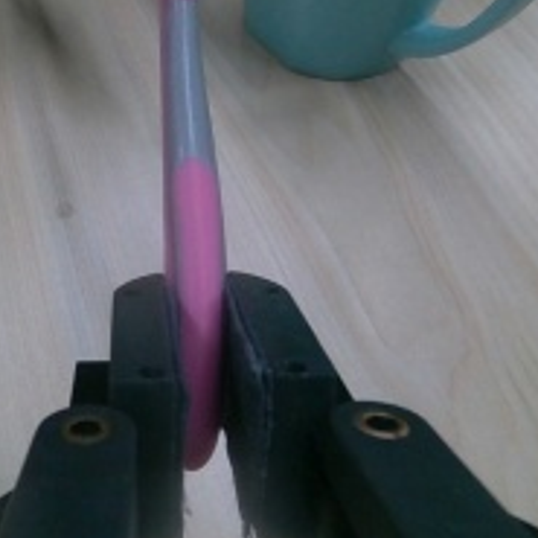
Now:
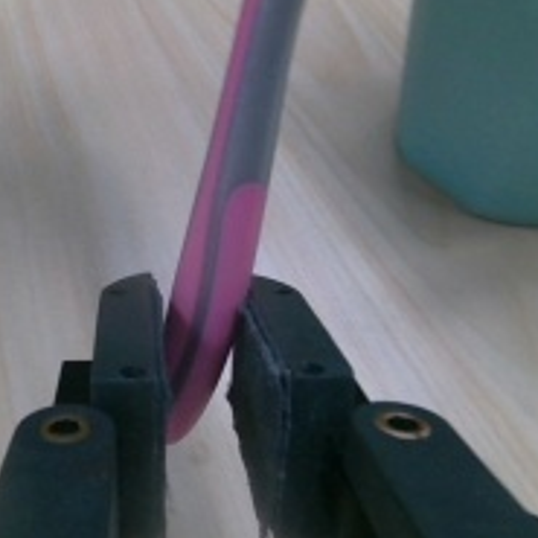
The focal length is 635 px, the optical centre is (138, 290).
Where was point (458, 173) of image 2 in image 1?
[279, 35]
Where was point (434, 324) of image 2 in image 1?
[248, 140]
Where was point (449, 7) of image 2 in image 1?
out of view
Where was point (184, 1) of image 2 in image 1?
out of view
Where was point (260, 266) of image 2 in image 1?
[128, 97]
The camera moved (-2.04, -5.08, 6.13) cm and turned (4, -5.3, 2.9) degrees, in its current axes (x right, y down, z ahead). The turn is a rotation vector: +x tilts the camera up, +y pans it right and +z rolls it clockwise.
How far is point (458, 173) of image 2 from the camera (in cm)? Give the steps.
Same point in image 1: (279, 35)
Lens distortion: small
Corrected for the turn = (279, 35) rotated by (-4, 5.3, -2.9) degrees = (325, 72)
Parallax in x = 325 - 458 = -133 px
Pixels from centre = 325 - 138 = 187 px
Depth = (focal length * move right - pixels from centre * move ahead) / parallax = (635 * (-2.04) - 187 * 6.13) / (-133) = (-1295.4 - 1146.31) / (-133) = -2441.71 / (-133) = 18.4 cm
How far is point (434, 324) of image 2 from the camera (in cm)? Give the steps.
Same point in image 1: (248, 140)
Lens distortion: small
Corrected for the turn = (248, 140) rotated by (-4, 5.3, -2.9) degrees = (301, 177)
Parallax in y = 177 - 324 = -147 px
Pixels from centre = 177 - 290 = -113 px
Depth = (focal length * move down - pixels from centre * move ahead) / parallax = (635 * (-5.08) - (-113) * 6.13) / (-147) = (-3225.8 - (-692.69)) / (-147) = -2533.11 / (-147) = 17.2 cm
